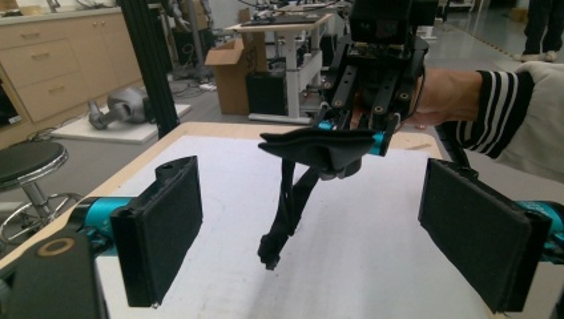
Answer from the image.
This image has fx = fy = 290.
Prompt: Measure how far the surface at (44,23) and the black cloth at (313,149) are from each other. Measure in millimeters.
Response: 3091 mm

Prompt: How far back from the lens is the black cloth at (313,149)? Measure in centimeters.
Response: 12.6 cm

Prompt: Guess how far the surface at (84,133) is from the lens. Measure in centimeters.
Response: 222.8 cm

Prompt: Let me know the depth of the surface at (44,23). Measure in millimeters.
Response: 2296 mm

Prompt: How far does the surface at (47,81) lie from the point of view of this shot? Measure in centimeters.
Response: 235.4 cm

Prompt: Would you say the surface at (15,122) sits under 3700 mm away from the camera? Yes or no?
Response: yes

